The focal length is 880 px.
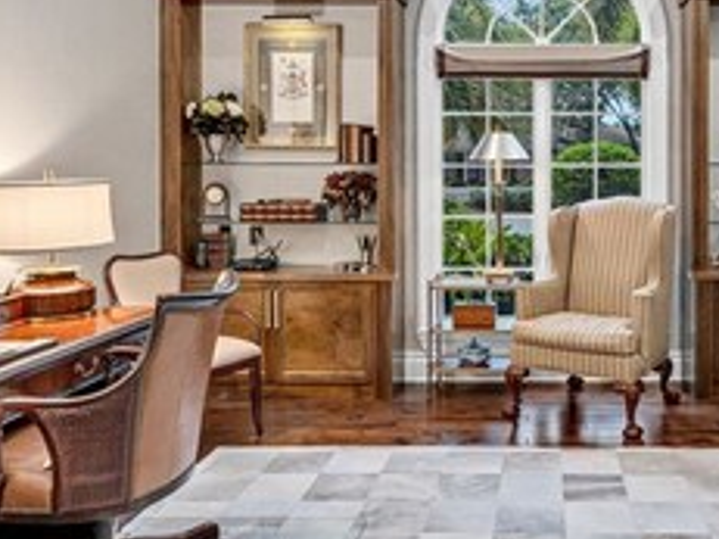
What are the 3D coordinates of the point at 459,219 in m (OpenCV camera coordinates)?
(0.65, -0.32, 5.52)

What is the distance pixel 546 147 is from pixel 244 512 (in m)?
2.92

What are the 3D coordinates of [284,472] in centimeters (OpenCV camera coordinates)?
(-27, 84, 397)

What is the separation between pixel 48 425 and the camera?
2.50 meters

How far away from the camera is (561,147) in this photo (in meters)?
5.38

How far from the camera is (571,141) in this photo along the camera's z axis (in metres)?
5.37

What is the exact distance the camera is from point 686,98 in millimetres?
4847

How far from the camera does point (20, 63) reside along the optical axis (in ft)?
13.5

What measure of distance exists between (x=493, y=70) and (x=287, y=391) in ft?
7.21

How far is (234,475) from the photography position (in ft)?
13.1

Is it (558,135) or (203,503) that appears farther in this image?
(558,135)

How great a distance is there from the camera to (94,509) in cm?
261

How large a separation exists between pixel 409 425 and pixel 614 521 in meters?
1.55

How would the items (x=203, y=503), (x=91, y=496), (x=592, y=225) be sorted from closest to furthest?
(x=91, y=496) → (x=203, y=503) → (x=592, y=225)

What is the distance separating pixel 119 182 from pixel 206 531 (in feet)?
7.86

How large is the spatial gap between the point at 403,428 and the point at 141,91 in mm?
2343

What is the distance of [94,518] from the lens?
2640mm

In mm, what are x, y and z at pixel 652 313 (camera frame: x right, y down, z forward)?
(1466, 218, 4240)

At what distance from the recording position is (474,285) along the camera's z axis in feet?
15.6

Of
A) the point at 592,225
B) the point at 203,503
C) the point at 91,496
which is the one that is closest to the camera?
the point at 91,496

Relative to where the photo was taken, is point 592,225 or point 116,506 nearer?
point 116,506

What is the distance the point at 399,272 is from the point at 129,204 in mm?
1517

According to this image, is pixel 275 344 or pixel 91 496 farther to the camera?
pixel 275 344
